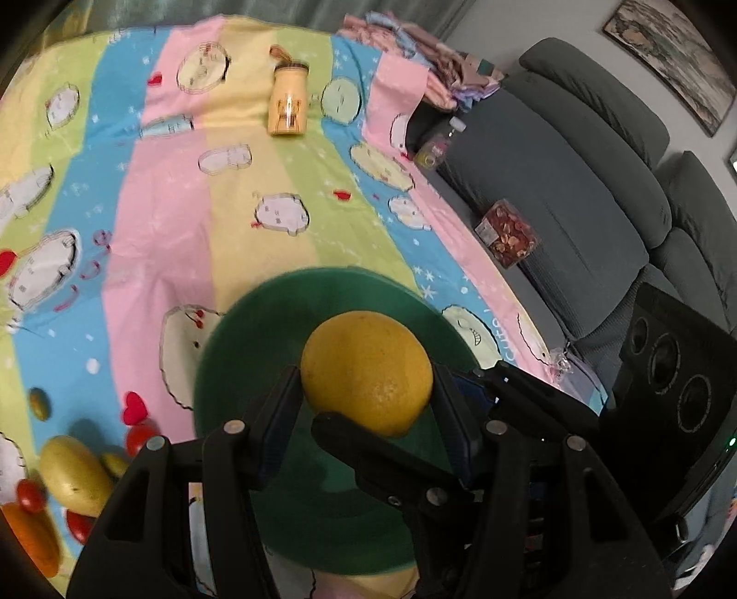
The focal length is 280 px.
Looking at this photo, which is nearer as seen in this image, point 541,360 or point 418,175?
point 541,360

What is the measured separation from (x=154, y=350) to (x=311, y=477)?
0.496 ft

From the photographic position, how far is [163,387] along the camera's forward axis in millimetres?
156

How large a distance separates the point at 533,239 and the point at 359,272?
18.22 inches

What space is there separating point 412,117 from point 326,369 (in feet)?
2.430

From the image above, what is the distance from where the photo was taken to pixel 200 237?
232mm

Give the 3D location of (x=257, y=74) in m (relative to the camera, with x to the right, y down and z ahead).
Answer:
(-0.197, -0.399, 0.348)

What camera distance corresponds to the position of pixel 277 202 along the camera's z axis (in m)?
0.320

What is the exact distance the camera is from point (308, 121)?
18.61 inches

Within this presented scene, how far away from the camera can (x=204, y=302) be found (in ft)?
0.709

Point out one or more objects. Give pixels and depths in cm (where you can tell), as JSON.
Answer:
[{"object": "small green fruit", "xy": [39, 403]}, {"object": "large yellow-orange orange", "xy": [369, 373], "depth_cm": 9.5}, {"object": "yellow bottle", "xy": [288, 104], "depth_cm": 37.1}, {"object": "snack box", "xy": [507, 233], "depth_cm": 52.2}, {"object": "grey sofa", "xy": [576, 194], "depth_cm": 51.5}, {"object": "yellow mango-like fruit", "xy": [74, 475]}]

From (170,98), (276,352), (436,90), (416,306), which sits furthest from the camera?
(436,90)

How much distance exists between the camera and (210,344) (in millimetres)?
136

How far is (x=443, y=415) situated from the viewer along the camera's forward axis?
90 mm

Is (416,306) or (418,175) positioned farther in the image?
(418,175)

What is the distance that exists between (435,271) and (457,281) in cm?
4.4

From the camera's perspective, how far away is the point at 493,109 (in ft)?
1.903

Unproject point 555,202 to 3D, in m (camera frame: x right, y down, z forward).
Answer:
(0.436, -0.231, 0.529)
